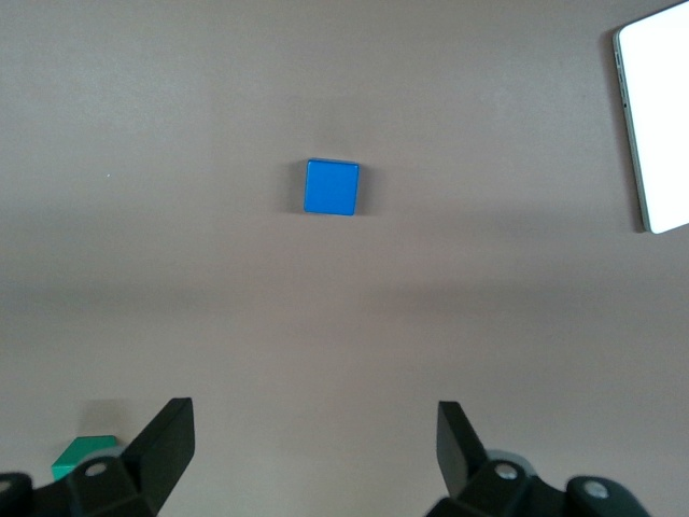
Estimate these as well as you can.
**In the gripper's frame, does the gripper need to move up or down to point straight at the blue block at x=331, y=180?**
For pointing at the blue block at x=331, y=180, the required vertical shift in the tool frame is up.

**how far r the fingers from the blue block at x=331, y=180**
Measured from the fingertips, the blue block at x=331, y=180 is 27.1 cm away.

